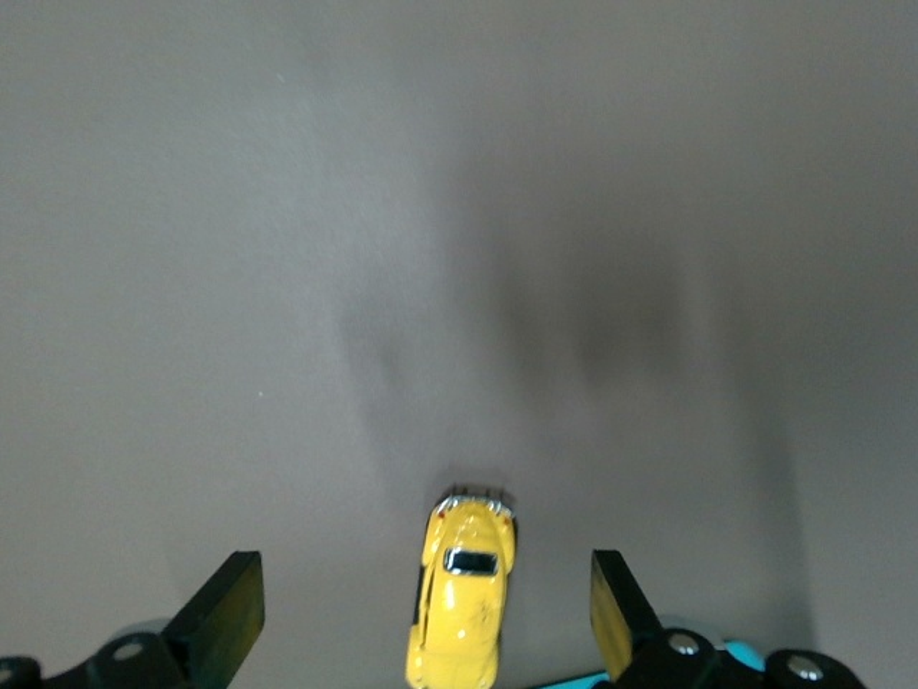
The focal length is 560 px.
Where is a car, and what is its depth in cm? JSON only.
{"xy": [462, 602], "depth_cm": 26.6}
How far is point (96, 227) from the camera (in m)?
0.260
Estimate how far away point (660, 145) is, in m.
0.260
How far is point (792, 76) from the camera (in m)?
0.256
